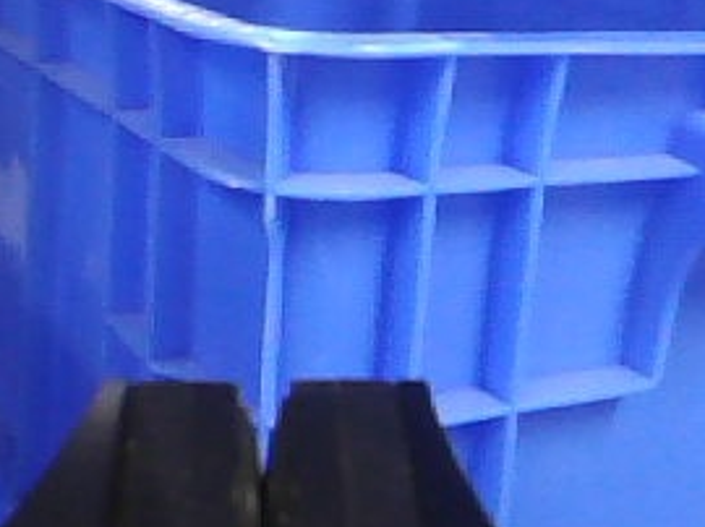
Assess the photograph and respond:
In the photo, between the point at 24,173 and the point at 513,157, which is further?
the point at 24,173

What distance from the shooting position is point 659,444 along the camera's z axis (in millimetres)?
332

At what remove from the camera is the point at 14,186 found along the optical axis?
38.7 centimetres

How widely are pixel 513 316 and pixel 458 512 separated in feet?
0.629

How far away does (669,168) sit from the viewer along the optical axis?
292mm

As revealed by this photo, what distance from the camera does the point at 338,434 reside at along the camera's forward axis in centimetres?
10.2

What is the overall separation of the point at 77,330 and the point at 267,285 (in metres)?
0.102

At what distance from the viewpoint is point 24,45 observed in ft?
1.195

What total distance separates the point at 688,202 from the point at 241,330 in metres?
0.106

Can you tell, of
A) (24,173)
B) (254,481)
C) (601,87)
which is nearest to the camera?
(254,481)

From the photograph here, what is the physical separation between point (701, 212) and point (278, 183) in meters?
0.102

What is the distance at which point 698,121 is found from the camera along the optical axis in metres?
0.294

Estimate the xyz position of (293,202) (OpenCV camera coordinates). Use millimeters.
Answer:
(-12, -12, 259)

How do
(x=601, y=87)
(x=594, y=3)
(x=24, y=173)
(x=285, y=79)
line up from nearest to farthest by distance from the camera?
(x=285, y=79)
(x=601, y=87)
(x=24, y=173)
(x=594, y=3)

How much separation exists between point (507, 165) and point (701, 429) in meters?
0.103

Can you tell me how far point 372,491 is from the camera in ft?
0.314

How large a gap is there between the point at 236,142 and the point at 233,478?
0.172 m

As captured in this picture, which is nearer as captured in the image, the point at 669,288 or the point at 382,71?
the point at 382,71

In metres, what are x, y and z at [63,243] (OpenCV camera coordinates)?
(-0.079, -0.005, 0.351)

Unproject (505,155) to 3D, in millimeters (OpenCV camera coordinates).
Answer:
(32, -23, 276)

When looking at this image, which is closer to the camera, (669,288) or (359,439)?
(359,439)

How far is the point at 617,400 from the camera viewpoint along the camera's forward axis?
1.049 ft

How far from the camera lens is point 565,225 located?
29.0 cm
